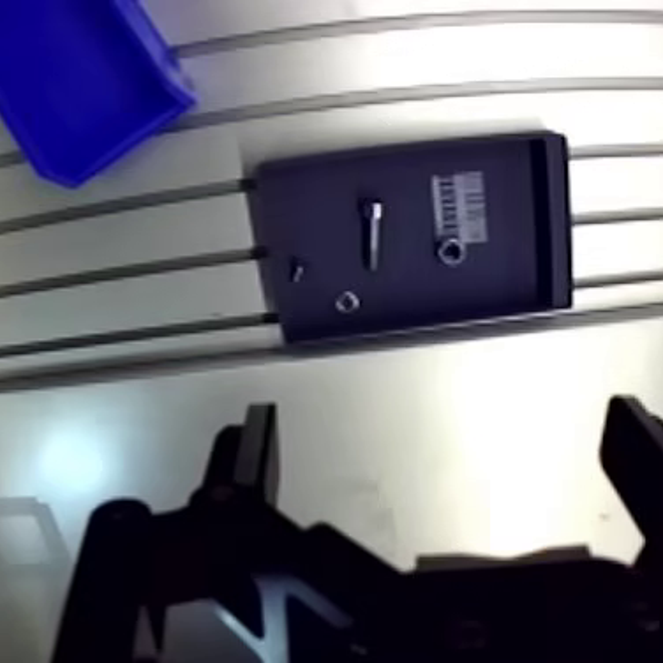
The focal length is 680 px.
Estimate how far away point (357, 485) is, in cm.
54.0
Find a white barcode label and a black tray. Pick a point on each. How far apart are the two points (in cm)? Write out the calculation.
White barcode label: pixel (461, 200), depth ≈ 45.7 cm
Black tray: pixel (554, 212), depth ≈ 43.9 cm
Offset in the image plane ≈ 6.3 cm
Depth offset = 45.7 − 43.9 = 1.8 cm
Distance = √(offset in the image plane² + depth offset²) = √(6.3² + 1.8²) = 6.6 cm
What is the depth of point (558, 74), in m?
0.428
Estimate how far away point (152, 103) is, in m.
0.427
